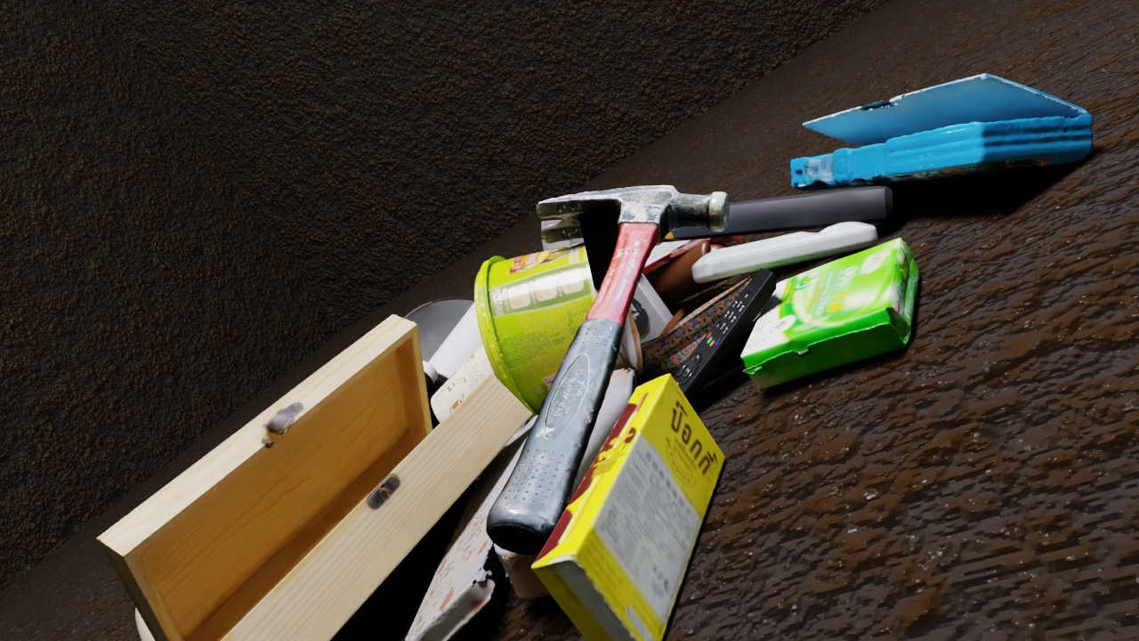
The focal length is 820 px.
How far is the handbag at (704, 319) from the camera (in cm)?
65.5
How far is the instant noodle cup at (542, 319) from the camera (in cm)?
66.3
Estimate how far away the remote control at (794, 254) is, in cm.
60.7
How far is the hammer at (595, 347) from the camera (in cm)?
51.0
